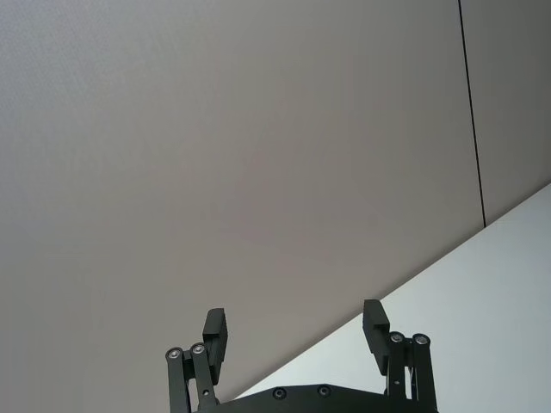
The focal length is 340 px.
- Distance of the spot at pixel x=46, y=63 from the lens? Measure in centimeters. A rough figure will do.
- The depth is 25 centimeters.
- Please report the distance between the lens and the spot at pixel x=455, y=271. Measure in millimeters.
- It's roughly 451 millimeters from the lens.
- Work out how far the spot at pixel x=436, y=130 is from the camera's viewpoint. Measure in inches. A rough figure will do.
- 18 inches or so.
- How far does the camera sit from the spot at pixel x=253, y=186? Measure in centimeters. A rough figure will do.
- Estimated at 36 centimeters.
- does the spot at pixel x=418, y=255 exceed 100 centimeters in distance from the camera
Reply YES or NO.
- NO
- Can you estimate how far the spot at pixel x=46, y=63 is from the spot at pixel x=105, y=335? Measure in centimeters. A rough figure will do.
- Looks like 24 centimeters.
